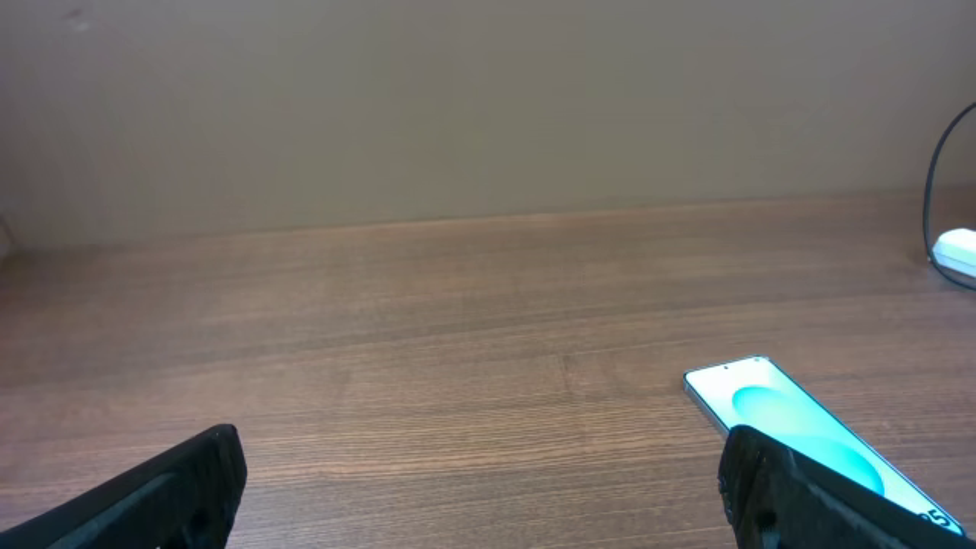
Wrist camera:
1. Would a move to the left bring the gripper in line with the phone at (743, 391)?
no
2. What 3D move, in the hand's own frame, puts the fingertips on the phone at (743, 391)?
right by 172 mm, down by 143 mm, forward by 192 mm
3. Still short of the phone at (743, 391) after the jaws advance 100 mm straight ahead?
yes
